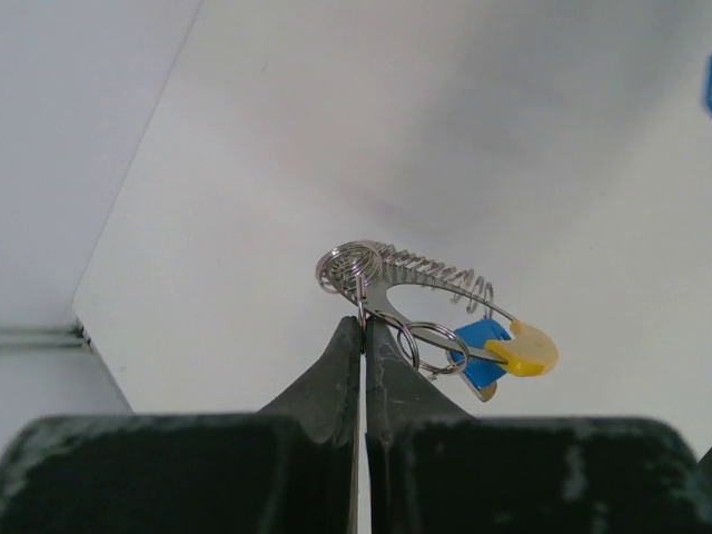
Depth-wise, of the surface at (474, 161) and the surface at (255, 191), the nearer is the surface at (474, 161).
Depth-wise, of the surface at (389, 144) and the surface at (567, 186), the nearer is the surface at (567, 186).
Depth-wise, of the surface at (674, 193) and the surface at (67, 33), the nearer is the surface at (674, 193).
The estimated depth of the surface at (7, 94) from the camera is 550 mm.
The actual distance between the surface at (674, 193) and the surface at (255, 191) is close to 392 mm.
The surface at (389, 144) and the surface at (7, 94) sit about 448 mm from each other.
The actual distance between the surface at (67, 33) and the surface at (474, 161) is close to 493 mm.
